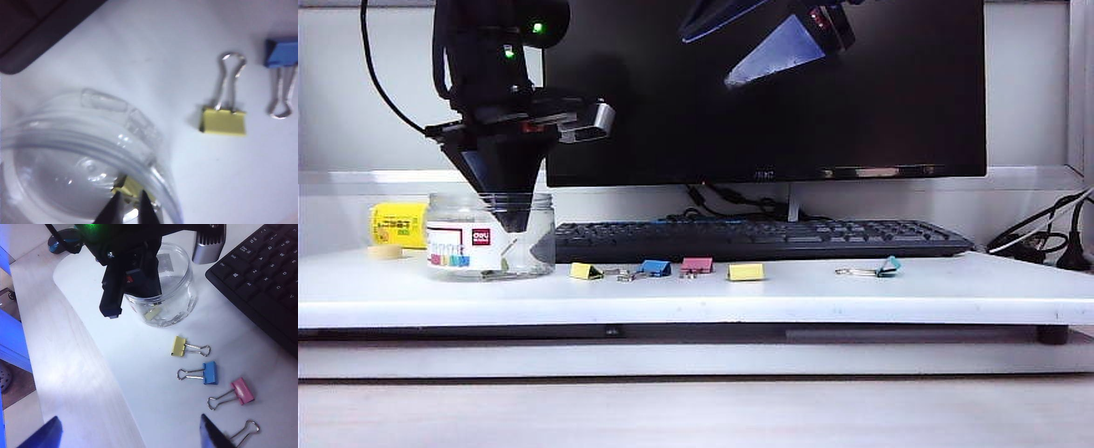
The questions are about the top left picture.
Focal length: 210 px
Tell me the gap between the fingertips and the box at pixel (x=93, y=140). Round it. That's about 2 in.
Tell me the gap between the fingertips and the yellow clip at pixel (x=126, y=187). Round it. That's about 2 in.
